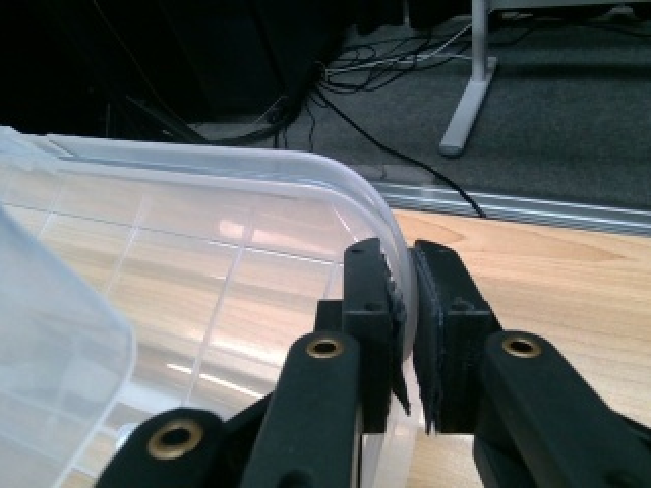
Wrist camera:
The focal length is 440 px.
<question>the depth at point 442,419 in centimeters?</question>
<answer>8 centimeters</answer>
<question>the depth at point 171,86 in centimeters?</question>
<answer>141 centimeters</answer>
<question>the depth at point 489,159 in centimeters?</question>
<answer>123 centimeters</answer>
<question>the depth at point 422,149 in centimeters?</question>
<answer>134 centimeters</answer>
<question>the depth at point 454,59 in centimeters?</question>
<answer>161 centimeters</answer>
